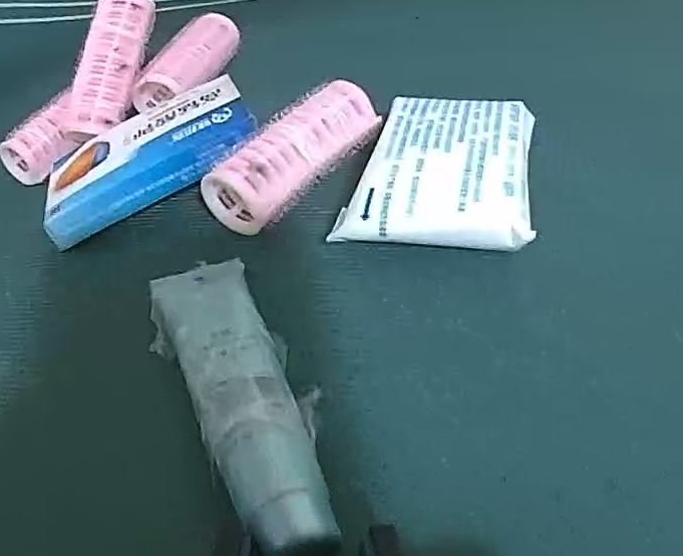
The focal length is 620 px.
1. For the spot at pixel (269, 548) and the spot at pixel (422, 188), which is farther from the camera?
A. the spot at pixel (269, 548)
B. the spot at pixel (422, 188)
B
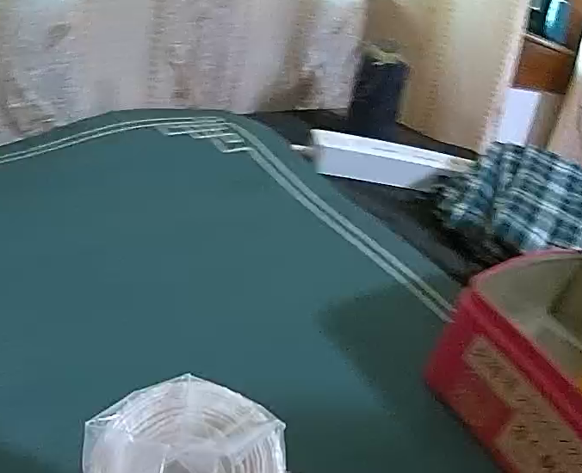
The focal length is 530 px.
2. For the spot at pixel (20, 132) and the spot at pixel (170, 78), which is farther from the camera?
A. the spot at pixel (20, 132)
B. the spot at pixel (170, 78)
B
